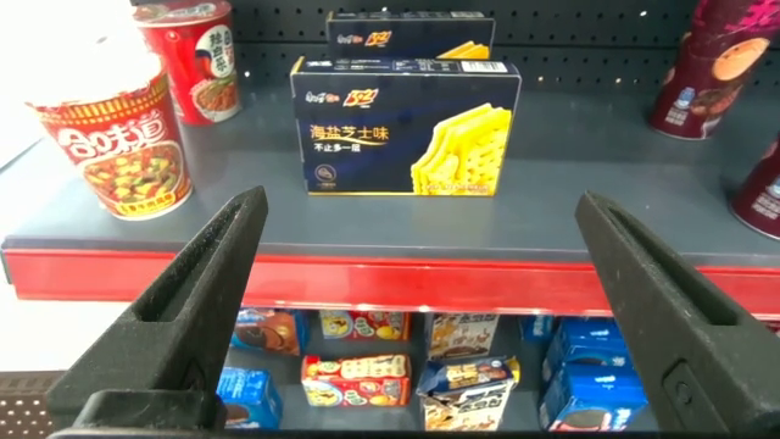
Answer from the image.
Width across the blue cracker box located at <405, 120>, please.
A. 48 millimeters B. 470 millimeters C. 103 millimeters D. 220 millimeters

C. 103 millimeters

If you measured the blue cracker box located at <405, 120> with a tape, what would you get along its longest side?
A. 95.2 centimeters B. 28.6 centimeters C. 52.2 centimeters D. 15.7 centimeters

D. 15.7 centimeters

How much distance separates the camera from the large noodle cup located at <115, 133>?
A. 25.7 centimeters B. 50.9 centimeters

A. 25.7 centimeters

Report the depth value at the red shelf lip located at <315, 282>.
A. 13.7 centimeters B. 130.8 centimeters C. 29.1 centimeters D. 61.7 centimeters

C. 29.1 centimeters

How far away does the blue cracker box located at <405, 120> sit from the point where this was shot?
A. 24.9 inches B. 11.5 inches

B. 11.5 inches

